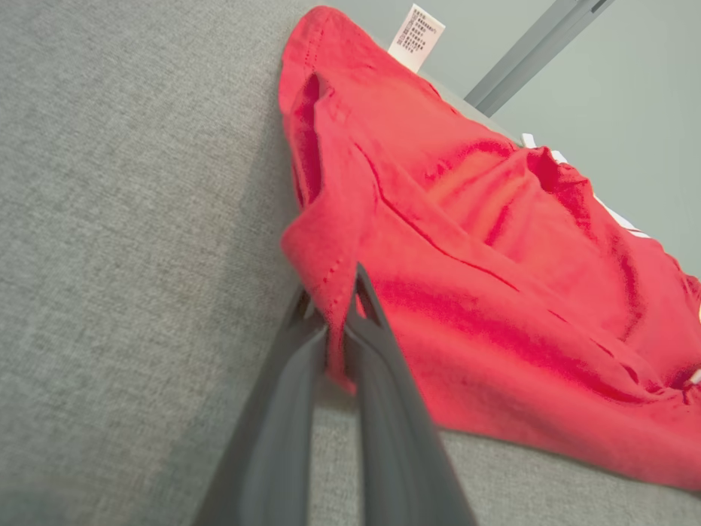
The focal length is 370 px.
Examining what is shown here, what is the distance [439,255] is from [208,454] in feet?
0.348

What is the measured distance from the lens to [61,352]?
8.1 cm

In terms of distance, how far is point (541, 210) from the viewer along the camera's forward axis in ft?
0.762

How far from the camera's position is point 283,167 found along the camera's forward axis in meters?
0.146

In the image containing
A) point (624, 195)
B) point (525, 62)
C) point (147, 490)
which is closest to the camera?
point (147, 490)

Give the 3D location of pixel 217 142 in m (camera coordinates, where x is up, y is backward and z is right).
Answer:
(0.045, -0.134, -0.050)

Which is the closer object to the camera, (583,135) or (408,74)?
(408,74)

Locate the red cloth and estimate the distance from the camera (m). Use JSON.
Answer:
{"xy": [480, 279], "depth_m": 0.155}

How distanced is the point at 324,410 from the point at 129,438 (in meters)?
0.053

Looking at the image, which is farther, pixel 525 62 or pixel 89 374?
pixel 525 62

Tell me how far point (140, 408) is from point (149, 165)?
74 millimetres

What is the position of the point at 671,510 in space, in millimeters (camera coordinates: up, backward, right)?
(-118, -179, 152)

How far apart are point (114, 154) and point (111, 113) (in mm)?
18

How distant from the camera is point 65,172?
0.099 meters

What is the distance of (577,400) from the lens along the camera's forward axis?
0.159m

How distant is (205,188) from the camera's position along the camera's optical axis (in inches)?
4.80

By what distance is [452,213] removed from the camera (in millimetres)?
183

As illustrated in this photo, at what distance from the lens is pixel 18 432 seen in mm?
71
